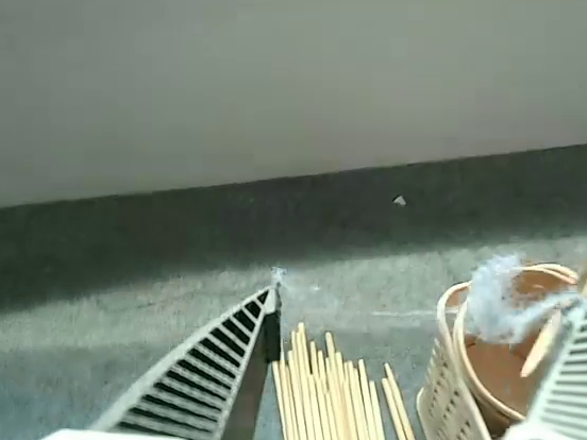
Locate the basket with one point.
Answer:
(442, 405)

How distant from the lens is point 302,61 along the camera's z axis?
14.88 inches

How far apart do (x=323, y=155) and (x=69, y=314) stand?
279mm

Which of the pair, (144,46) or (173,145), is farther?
(173,145)

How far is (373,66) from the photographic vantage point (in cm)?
38.6

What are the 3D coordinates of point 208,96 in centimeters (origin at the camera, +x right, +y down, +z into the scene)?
(-7.1, -10.4, 40.5)

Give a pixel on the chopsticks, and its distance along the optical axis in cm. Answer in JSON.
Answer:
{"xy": [331, 421], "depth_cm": 35.4}

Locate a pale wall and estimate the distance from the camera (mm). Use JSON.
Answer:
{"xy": [305, 64], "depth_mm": 381}

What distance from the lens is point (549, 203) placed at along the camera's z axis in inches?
17.52

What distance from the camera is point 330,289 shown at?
16.67 inches

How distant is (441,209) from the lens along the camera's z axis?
0.46 metres

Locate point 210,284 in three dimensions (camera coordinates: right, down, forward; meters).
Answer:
(-0.077, 0.059, 0.442)

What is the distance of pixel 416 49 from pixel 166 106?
8.32 inches

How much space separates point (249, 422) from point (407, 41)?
33.4 cm

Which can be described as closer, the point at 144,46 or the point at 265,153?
the point at 144,46

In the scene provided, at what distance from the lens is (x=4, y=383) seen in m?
0.41

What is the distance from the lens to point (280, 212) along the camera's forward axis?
0.48m

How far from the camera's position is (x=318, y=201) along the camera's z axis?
1.571 ft

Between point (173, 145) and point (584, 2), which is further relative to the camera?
point (173, 145)

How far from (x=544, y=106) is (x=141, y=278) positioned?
403 mm
